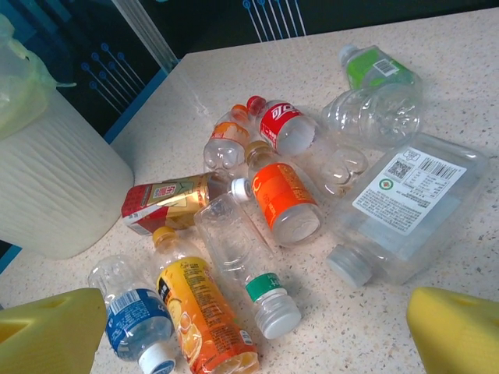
Q1. Tell me the x, y, z offset in metres from the gripper's fingertips to the white label, along camera axes x right, y down, z forward.
A1. (0.136, -0.020, 0.177)

